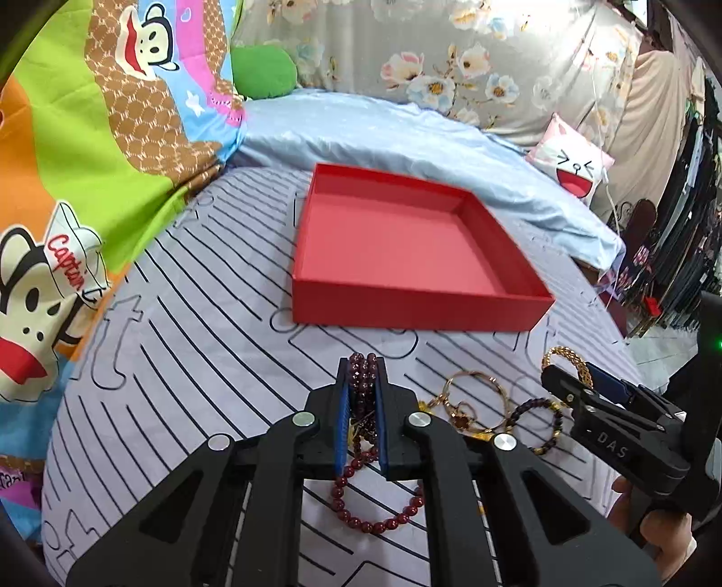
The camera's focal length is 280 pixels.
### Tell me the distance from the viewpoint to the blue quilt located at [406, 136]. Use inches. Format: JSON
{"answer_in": 25.7}

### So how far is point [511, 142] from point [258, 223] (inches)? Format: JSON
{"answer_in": 52.8}

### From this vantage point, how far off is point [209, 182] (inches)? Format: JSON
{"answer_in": 15.5}

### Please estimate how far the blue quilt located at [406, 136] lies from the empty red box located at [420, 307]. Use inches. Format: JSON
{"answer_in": 24.5}

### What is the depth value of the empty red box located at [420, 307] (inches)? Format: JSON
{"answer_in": 8.3}

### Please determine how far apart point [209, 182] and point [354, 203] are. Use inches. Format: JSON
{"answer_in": 10.1}

